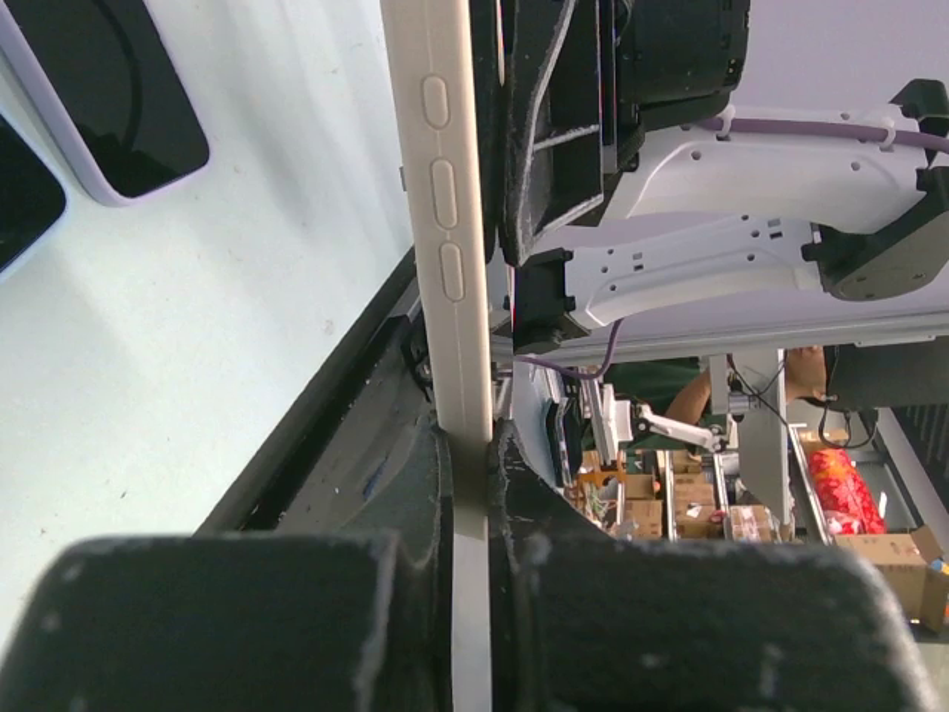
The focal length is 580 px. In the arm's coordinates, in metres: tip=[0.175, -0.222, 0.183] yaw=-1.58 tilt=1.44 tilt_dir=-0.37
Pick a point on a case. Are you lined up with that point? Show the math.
Case: pixel (451, 223)
Where the gripper would land if lowered straight down: (16, 464)
Error right in the picture ≈ -0.058 m (measured in the arm's xy plane; from this camera angle, the point appears right of the landing spot)
Error up in the picture ≈ 0.023 m
Picture right, in the arm's axes = (cos(yaw), sin(yaw)) = (cos(-1.58), sin(-1.58)) = (-0.009, -1.000)
Picture up, in the arm's axes = (-sin(yaw), cos(yaw)) = (1.000, -0.009)
Move = error right × picture right + error up × picture up = -0.058 × (-0.009, -1.000) + 0.023 × (1.000, -0.009) = (0.024, 0.058) m
New position = tip + move = (0.175, -0.222) + (0.024, 0.058) = (0.199, -0.164) m
Distance to move = √(0.024² + 0.058²) = 0.063 m
Lined up (within 0.02 m)? 0.063 ≥ 0.02, so no
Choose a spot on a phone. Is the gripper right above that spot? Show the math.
Phone: pixel (113, 88)
Where the gripper would land if lowered straight down: (16, 464)
Error right in the picture ≈ -0.005 m (measured in the arm's xy plane; from this camera angle, the point appears right of the landing spot)
Error up in the picture ≈ 0.162 m
Picture right, in the arm's axes = (cos(yaw), sin(yaw)) = (cos(-1.58), sin(-1.58)) = (-0.009, -1.000)
Picture up, in the arm's axes = (-sin(yaw), cos(yaw)) = (1.000, -0.009)
Move = error right × picture right + error up × picture up = -0.005 × (-0.009, -1.000) + 0.162 × (1.000, -0.009) = (0.162, 0.004) m
New position = tip + move = (0.175, -0.222) + (0.162, 0.004) = (0.337, -0.218) m
Distance to move = √(0.162² + 0.004²) = 0.162 m
Lined up (within 0.02 m)? 0.162 ≥ 0.02, so no
